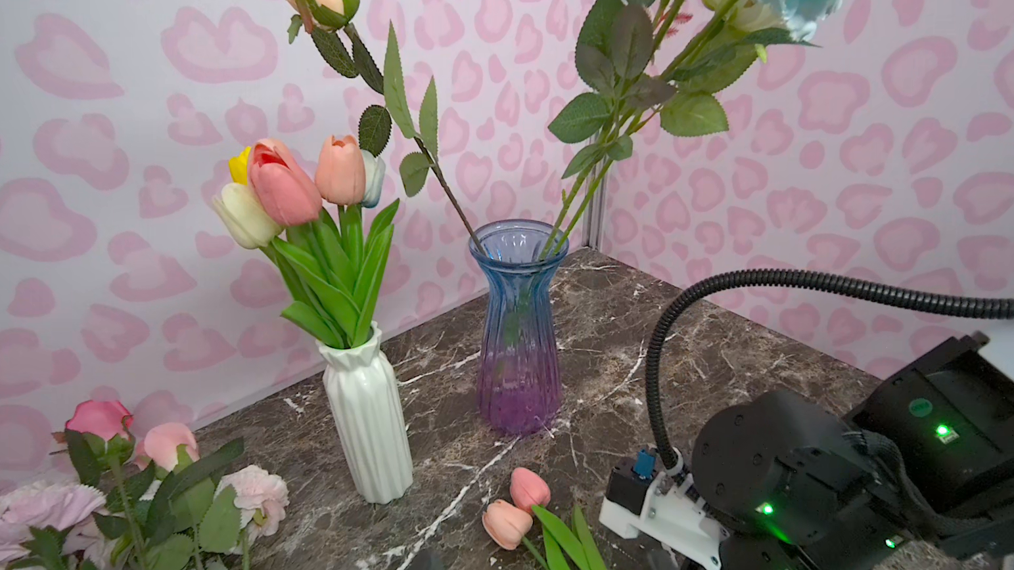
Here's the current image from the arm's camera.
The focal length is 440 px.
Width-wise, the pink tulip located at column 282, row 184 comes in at 0.030 m.
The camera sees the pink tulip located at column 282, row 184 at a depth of 0.256 m.
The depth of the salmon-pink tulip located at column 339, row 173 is 0.304 m.
